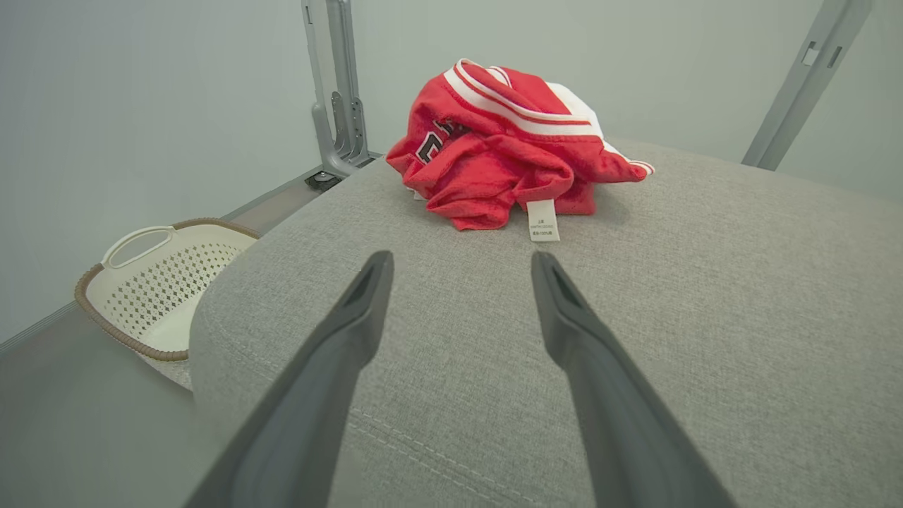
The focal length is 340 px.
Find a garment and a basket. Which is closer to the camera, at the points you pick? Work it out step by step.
Garment: pixel (504, 148), depth ≈ 27.9 cm
Basket: pixel (165, 281), depth ≈ 57.5 cm
Compare the depths: 27.9 < 57.5
Closer: garment
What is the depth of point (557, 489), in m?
0.157
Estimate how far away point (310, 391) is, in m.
0.064
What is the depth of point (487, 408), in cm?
18.2
